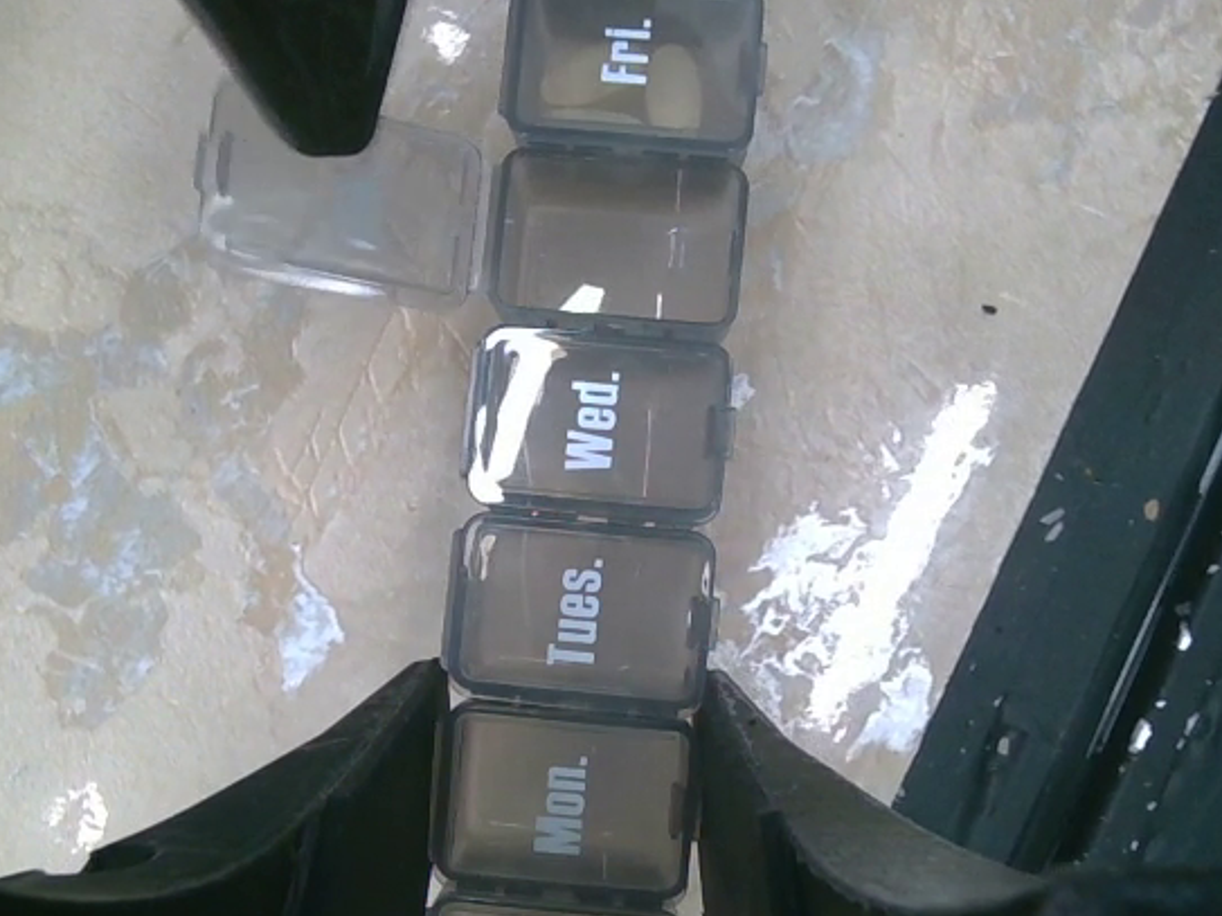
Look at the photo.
the lid at pixel column 606, row 426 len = 0.039 meters
distance from camera to the lid at pixel column 606, row 426 = 0.130 meters
